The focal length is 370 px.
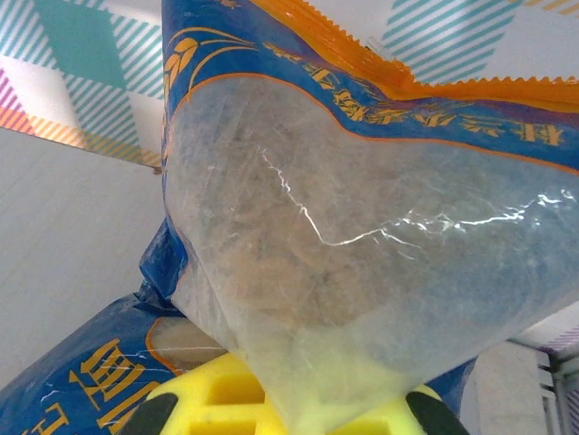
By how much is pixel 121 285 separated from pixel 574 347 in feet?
2.15

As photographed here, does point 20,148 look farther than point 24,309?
Yes

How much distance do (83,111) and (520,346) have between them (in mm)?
717

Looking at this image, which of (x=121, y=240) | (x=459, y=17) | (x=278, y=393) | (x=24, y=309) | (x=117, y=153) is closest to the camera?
(x=278, y=393)

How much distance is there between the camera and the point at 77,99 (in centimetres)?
45.8

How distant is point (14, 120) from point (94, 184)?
0.43 meters

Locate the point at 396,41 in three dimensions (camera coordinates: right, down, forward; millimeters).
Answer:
(89, -146, 307)

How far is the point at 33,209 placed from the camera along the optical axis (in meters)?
0.20

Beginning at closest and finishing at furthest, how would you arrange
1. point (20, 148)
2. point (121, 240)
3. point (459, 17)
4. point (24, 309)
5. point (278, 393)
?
1. point (278, 393)
2. point (24, 309)
3. point (121, 240)
4. point (20, 148)
5. point (459, 17)

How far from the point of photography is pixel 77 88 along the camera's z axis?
17.44 inches

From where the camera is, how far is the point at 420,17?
0.947 feet

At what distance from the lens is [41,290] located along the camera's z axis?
0.568 feet

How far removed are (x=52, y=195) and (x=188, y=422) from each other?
0.20 m

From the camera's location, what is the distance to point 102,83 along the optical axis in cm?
42.8

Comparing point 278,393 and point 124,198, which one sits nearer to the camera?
point 278,393

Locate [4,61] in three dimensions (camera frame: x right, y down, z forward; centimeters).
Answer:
(-34.9, -19.0, 44.4)

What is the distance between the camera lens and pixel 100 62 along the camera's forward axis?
40.5 cm

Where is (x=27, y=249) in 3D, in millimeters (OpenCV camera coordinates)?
(-133, 16, 184)

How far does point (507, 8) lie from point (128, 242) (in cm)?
30.5

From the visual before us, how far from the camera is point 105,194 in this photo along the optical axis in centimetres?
21.1

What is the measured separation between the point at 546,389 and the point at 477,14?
21.25 inches

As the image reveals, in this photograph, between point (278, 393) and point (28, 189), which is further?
point (28, 189)

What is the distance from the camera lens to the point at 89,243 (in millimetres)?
191
